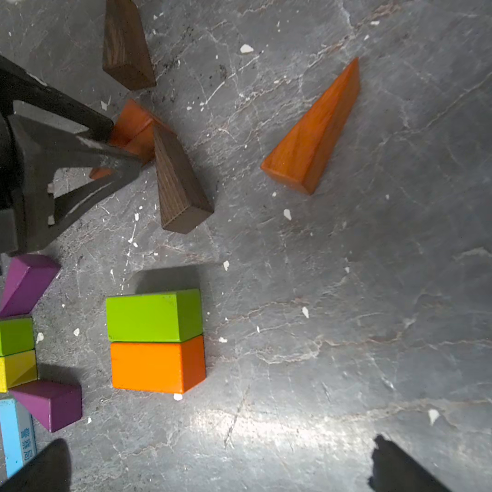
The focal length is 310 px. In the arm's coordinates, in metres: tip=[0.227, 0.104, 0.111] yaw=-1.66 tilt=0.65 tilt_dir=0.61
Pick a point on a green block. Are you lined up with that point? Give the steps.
Green block: pixel (152, 317)
Spot straight below the gripper: (303, 370)
Error right in the image ≈ -0.090 m
Error up in the image ≈ 0.027 m
Image right, in the arm's axes = (cos(yaw), sin(yaw)) = (cos(-1.66), sin(-1.66)) = (-0.089, -0.996)
Image up, in the arm's axes = (-sin(yaw), cos(yaw)) = (0.996, -0.089)
Move = error right * image right + error up * image up = -0.090 * (-0.089, -0.996) + 0.027 * (0.996, -0.089) = (0.035, 0.087) m
Target = tip + move = (0.227, 0.104) + (0.035, 0.087) = (0.262, 0.191) m
Distance to move = sqrt(0.035^2 + 0.087^2) = 0.094 m
Lined up (within 0.02 m)? 0.094 >= 0.02, so no
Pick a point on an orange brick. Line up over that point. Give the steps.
Orange brick: pixel (149, 367)
Spot straight below the gripper: (303, 370)
Error right in the image ≈ -0.092 m
Error up in the image ≈ -0.002 m
Image right, in the arm's axes = (cos(yaw), sin(yaw)) = (cos(-1.66), sin(-1.66)) = (-0.089, -0.996)
Image up, in the arm's axes = (-sin(yaw), cos(yaw)) = (0.996, -0.089)
Move = error right * image right + error up * image up = -0.092 * (-0.089, -0.996) + (-0.002) * (0.996, -0.089) = (0.006, 0.092) m
Target = tip + move = (0.227, 0.104) + (0.006, 0.092) = (0.233, 0.196) m
Distance to move = sqrt(0.006^2 + 0.092^2) = 0.092 m
Lined up before moving (within 0.02 m)? 0.092 >= 0.02, so no
